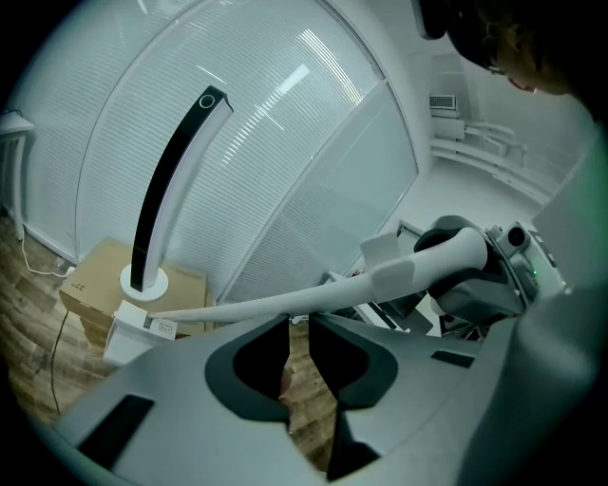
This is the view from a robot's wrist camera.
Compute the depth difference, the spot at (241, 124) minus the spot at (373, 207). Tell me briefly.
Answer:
About -756 mm.
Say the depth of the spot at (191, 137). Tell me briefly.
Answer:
308 mm or so.
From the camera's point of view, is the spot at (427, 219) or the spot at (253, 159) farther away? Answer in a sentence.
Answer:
My answer is the spot at (427, 219).
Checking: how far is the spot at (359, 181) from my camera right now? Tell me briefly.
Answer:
1086 mm from the camera.
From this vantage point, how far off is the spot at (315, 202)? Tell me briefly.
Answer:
Roughly 1003 mm.
